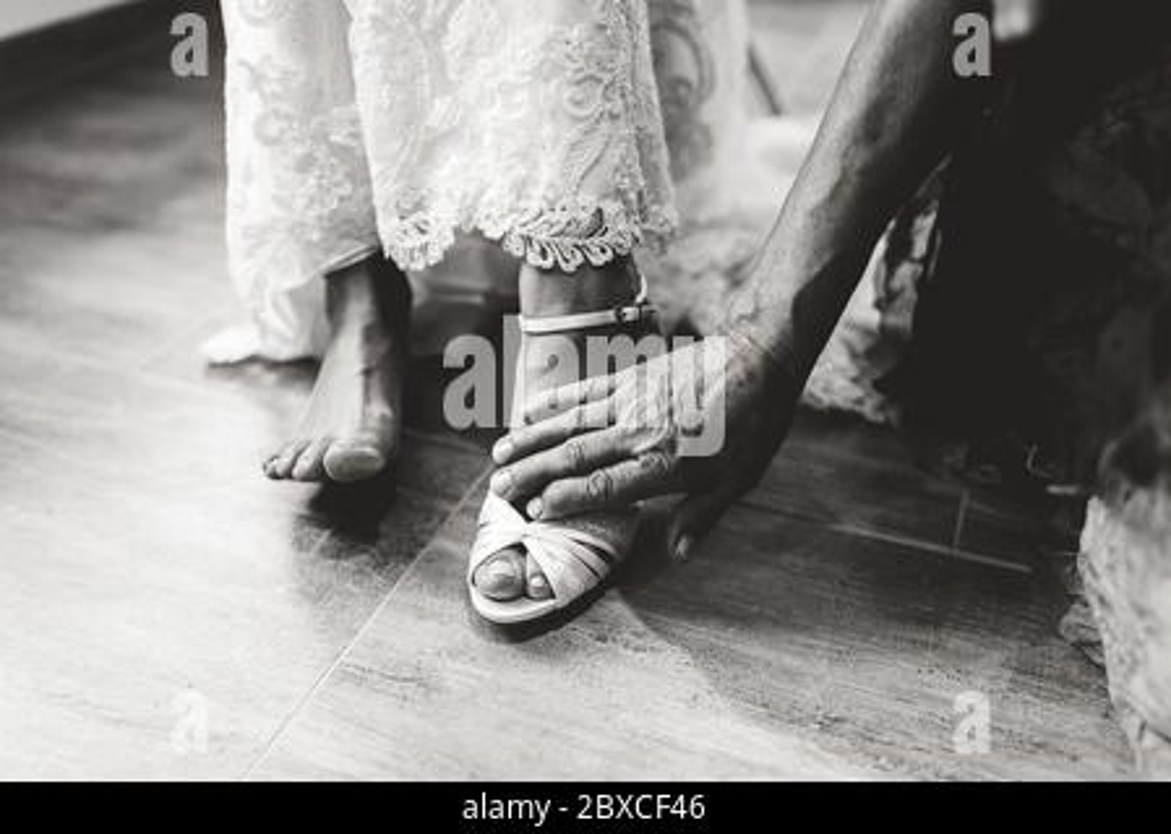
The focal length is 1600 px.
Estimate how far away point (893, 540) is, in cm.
89.9
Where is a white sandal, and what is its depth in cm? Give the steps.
Location: (562, 538)
Opposite edges: (530, 621), (640, 274)
Size in the image = √((640 - 530)² + (621 - 274)²) = 364 px
Physical size ≈ 19.0 cm
Depth = focal length · physical size / size in the image = 1600 · 19.0 / 364 = 83.5 cm
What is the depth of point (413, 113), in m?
0.838
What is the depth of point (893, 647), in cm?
82.4
